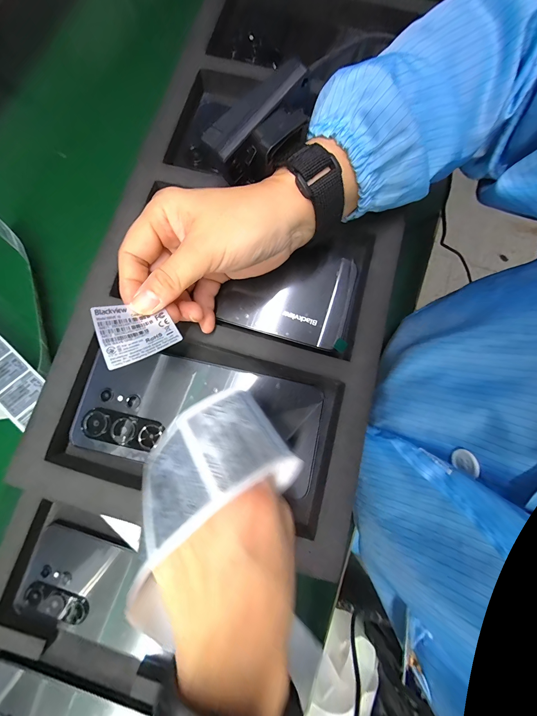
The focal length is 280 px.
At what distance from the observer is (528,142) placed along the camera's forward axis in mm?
178

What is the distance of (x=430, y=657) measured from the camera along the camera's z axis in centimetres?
20.7

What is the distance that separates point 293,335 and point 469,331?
0.422 ft

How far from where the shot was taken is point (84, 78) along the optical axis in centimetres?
131.1

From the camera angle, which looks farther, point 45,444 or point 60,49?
point 60,49

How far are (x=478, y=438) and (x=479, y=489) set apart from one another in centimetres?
3.3

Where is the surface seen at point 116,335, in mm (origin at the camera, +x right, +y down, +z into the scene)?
(-84, -13, 151)

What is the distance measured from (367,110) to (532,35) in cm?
9.5

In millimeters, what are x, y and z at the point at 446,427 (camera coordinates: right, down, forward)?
(130, 50, 220)

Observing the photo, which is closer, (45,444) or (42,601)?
(45,444)

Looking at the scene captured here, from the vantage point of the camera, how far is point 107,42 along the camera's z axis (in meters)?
1.198

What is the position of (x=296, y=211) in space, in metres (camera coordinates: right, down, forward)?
(0.015, -0.084, 0.155)

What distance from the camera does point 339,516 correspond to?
0.190 metres

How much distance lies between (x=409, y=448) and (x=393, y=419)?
0.103ft

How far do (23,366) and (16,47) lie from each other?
6.126 feet

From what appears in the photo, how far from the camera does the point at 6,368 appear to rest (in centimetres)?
30.4

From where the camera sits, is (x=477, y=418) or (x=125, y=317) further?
(x=477, y=418)

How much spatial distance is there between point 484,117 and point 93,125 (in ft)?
7.044

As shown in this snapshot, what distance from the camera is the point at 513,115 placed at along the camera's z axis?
6.62 inches

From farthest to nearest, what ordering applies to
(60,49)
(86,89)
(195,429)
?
(86,89) → (60,49) → (195,429)

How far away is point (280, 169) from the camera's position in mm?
158

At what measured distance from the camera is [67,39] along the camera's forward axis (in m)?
1.159

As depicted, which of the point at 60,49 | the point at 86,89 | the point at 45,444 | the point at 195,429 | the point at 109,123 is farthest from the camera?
the point at 109,123
